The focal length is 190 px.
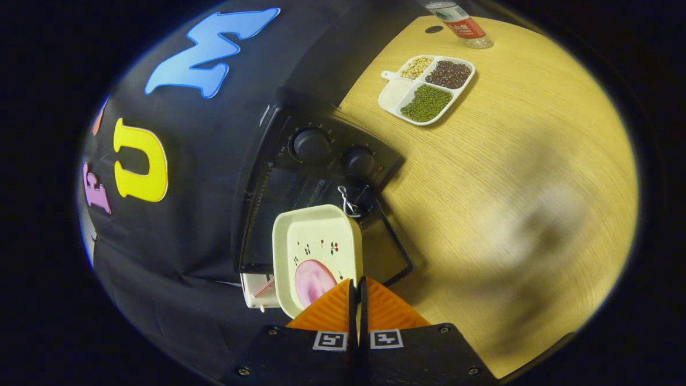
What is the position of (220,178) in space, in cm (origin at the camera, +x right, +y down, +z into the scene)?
(-38.4, -5.5, 49.5)

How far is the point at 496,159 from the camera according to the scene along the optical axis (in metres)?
0.148

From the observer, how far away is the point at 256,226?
0.240 meters

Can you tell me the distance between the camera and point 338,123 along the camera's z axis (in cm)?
18.8

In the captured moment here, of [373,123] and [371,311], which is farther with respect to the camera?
[373,123]

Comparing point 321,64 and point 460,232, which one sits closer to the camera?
point 460,232

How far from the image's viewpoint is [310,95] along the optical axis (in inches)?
15.59

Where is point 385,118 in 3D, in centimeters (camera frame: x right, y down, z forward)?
(7.3, -15.4, 30.4)

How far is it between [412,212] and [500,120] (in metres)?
0.180

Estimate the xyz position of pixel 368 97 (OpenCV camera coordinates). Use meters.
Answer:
(0.051, -0.237, 0.355)

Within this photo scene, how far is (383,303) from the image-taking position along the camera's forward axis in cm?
9.3

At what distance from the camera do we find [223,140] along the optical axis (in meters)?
0.422

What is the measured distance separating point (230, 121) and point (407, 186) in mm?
463

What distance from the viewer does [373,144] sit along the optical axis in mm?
223

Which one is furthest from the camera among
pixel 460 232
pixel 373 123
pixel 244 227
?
pixel 373 123

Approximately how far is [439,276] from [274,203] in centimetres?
22.6

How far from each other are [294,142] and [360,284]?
0.520 ft

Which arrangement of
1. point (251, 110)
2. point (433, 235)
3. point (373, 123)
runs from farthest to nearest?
1. point (251, 110)
2. point (373, 123)
3. point (433, 235)

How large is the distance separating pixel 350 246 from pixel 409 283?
0.131m

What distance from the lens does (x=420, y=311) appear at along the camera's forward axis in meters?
0.177

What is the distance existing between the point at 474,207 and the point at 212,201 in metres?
0.689

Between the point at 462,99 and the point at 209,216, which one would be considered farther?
the point at 209,216

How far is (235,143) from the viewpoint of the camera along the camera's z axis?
1.448 ft
